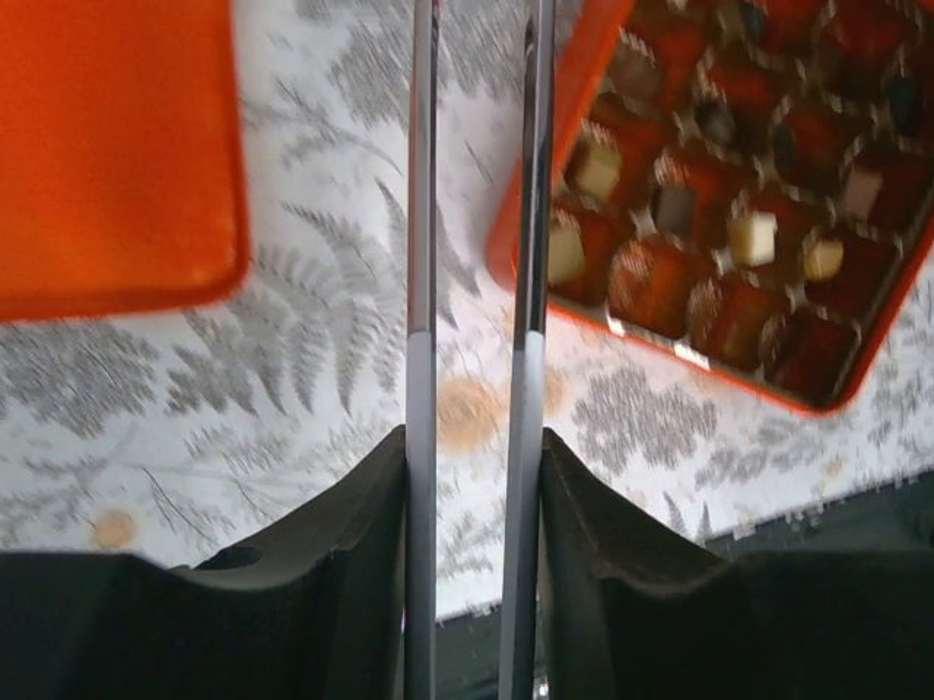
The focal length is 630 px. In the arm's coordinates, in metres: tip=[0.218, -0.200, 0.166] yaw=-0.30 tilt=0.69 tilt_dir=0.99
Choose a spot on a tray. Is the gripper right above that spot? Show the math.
Tray: at (54, 190)
Where the gripper would land: (404, 323)
Gap right in the image ≈ -0.145 m
Gap up in the image ≈ 0.062 m
Image right, in the arm's axes = (cos(yaw), sin(yaw)) = (cos(-0.30), sin(-0.30)) = (0.955, -0.296)
Image up, in the arm's axes = (-sin(yaw), cos(yaw)) = (0.296, 0.955)
Move = gap right × image right + gap up × image up = -0.145 × (0.955, -0.296) + 0.062 × (0.296, 0.955) = (-0.120, 0.102) m
New position = tip + move = (0.218, -0.200) + (-0.120, 0.102) = (0.098, -0.098) m
Distance to move = √((-0.120)² + 0.102²) = 0.157 m
Lined up (within 0.02 m)? 0.157 ≥ 0.02, so no
